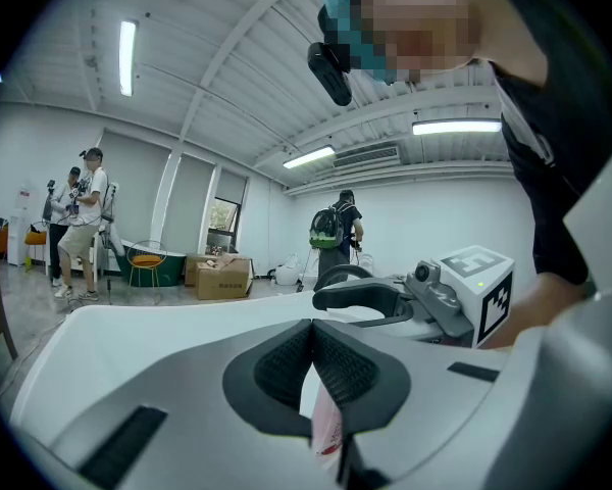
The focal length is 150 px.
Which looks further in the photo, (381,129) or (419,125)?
(381,129)

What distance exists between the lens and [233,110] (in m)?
1.89

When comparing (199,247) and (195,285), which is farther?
(199,247)

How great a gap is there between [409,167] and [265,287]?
3.76 m

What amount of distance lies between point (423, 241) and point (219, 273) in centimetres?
356.3

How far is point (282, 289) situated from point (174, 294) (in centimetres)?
206.7

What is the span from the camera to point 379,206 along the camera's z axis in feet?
10.01

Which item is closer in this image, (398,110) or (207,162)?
(398,110)

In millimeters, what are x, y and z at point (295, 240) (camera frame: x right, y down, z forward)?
(-318, -135, 4527)

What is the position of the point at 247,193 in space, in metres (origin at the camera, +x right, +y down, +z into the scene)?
(-1.511, -1.323, 3.699)

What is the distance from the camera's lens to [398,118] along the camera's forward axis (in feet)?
5.46

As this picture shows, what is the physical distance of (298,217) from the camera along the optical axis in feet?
14.81

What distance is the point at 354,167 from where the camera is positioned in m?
2.86

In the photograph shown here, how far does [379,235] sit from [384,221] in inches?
12.36

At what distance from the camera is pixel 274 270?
441.4cm

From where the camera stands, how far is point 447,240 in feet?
7.24

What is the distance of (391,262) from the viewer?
283.2 centimetres
